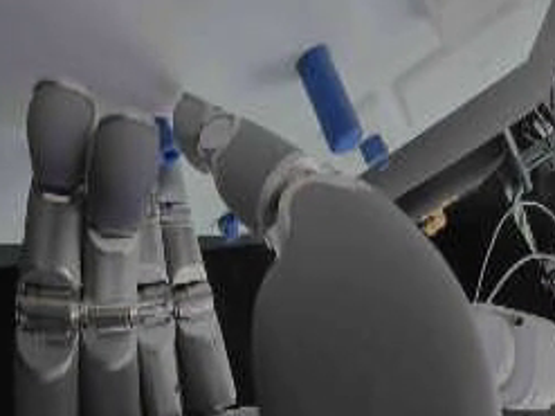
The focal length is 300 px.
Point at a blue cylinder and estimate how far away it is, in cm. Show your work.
Pixel: (329, 97)
Opposite edges: (309, 49), (350, 149)
Span in pixels = √((350 − 309)² + (149 − 49)²) = 108 px
Actual span ≈ 4.0 cm
Distance from the camera = focal length × actual span / span in pixels = 300 × 4.0 / 108 = 11.1 cm
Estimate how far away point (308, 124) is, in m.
0.196
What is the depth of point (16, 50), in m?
0.075
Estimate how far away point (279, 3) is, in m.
0.104
